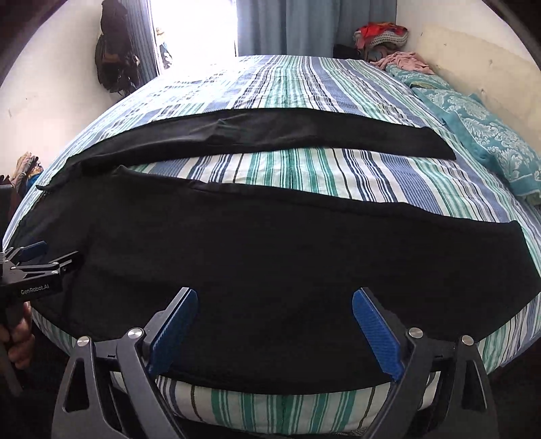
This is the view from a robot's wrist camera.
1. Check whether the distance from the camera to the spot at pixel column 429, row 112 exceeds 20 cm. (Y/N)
Y
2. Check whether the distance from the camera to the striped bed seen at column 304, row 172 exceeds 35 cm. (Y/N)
N
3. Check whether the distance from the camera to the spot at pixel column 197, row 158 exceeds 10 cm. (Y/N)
Y
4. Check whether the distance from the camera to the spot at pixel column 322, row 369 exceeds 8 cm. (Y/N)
Y
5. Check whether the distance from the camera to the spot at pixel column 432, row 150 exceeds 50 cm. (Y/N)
N
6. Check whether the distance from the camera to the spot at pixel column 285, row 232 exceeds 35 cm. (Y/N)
N
